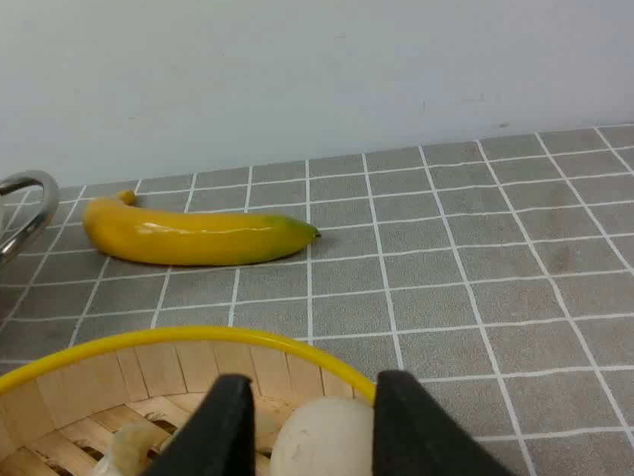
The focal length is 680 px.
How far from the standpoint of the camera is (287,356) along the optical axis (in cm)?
29.9

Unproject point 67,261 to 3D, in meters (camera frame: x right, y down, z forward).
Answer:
(-0.179, 0.017, 0.487)

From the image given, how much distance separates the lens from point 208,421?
9.6cm

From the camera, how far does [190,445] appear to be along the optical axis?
89 mm

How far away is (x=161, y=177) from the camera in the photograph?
0.597 metres

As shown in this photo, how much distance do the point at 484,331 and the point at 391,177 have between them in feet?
0.667

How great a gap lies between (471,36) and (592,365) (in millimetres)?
293

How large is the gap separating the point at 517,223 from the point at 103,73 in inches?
13.33

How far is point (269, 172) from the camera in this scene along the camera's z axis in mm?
584

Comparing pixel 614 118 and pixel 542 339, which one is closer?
pixel 542 339

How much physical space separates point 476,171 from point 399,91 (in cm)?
9.1

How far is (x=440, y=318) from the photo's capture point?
1.284ft

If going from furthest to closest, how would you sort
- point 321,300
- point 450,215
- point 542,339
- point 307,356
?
point 450,215, point 321,300, point 542,339, point 307,356

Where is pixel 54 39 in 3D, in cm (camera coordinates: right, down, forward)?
(-20.4, -15.4, 52.8)

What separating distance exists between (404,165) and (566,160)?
0.124 metres

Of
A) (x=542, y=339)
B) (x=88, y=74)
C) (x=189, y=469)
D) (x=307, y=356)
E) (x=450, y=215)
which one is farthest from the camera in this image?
(x=88, y=74)

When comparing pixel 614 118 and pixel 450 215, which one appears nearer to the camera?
pixel 450 215

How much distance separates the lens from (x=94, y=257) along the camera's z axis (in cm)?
48.8

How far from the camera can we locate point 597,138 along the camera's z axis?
568 millimetres

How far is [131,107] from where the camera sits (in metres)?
0.564

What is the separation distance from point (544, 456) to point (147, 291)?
0.851 feet

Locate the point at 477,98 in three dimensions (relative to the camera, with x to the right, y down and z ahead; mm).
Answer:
(131, -115, 572)
